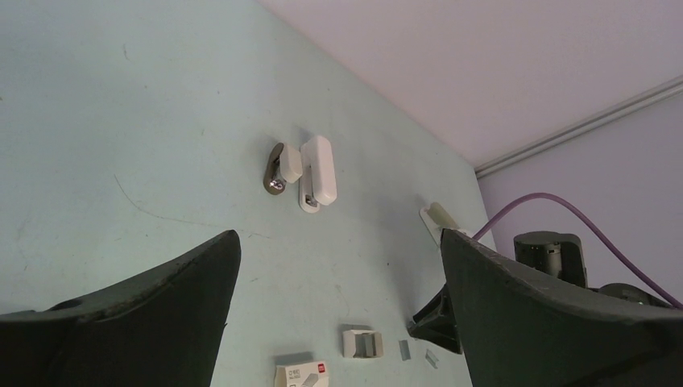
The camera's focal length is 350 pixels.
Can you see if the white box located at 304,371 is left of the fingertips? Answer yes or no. Yes
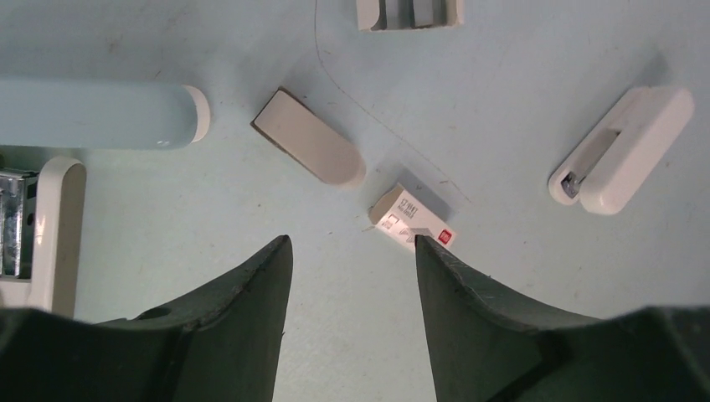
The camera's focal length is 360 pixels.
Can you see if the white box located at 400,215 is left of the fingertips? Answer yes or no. No
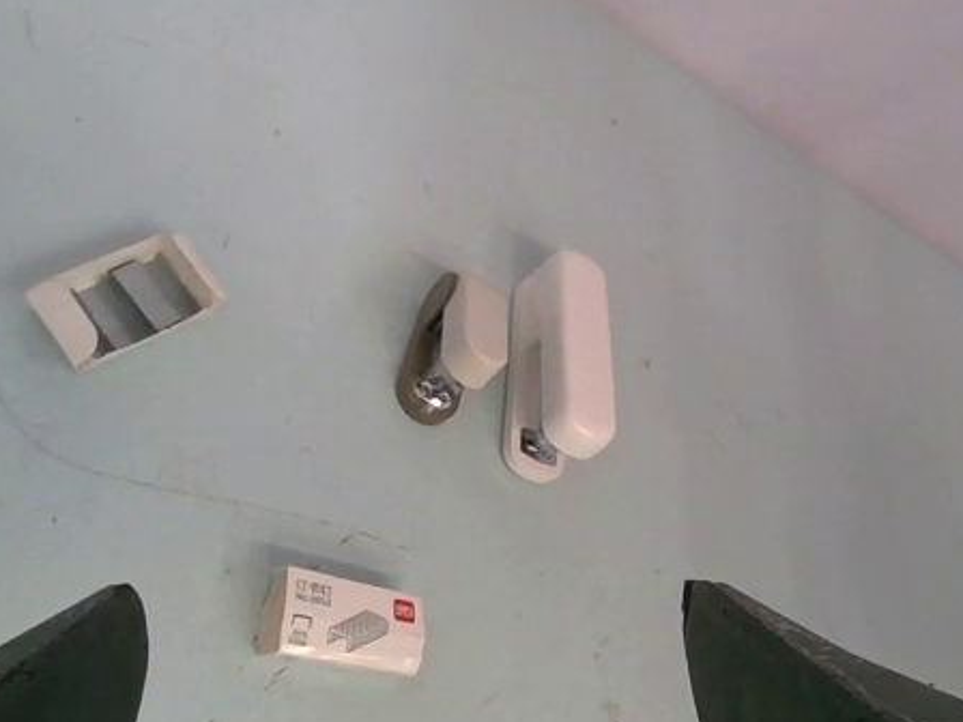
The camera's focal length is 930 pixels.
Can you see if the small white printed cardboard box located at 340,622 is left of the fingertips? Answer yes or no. Yes
